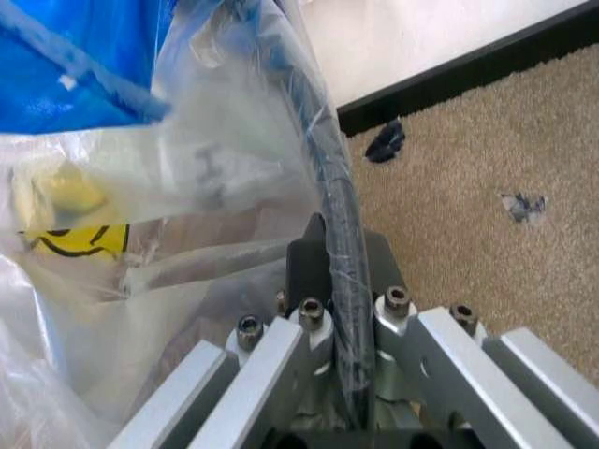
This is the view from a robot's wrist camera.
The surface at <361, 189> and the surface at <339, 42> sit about 6.4 inches from each other.
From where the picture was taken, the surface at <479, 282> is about 13.8 inches away.
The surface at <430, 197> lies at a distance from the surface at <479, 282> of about 4.1 inches.
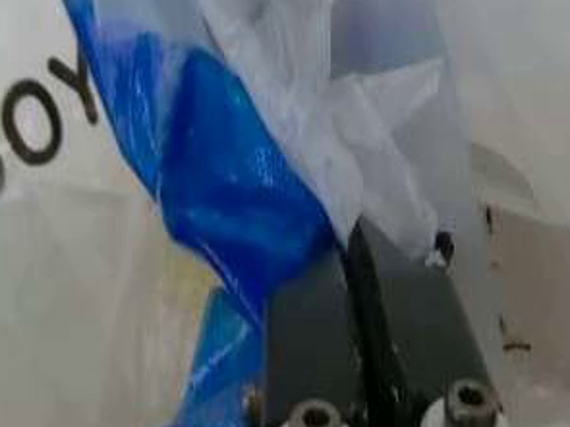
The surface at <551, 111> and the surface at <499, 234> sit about 2.3 inches from each other.
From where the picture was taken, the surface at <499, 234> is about 14.1 inches away.
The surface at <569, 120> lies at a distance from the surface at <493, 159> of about 1.6 inches.
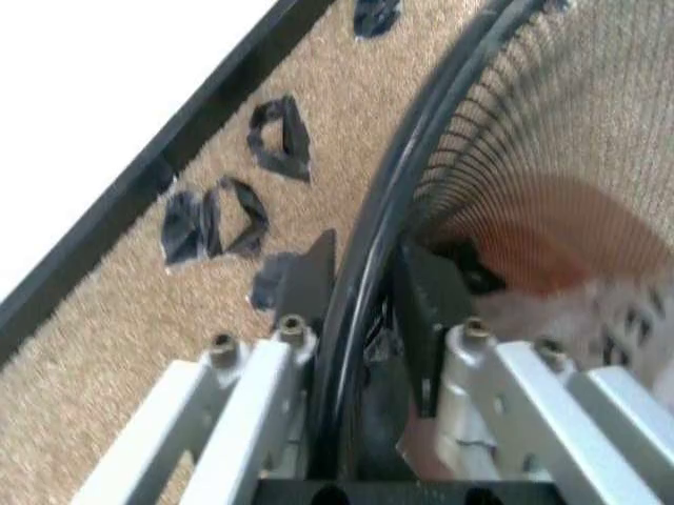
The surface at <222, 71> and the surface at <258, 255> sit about 5.1 inches from each other.
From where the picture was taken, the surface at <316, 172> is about 13.6 inches away.
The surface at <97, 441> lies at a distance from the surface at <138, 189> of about 7.1 inches.
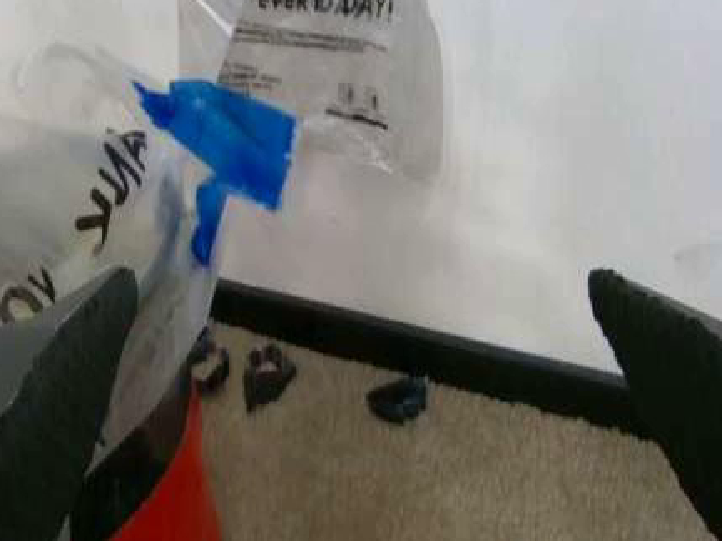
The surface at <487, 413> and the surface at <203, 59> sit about 14.9 inches from each other.
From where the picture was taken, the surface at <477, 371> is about 22.6 inches away.
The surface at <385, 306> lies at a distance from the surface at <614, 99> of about 10.2 inches.
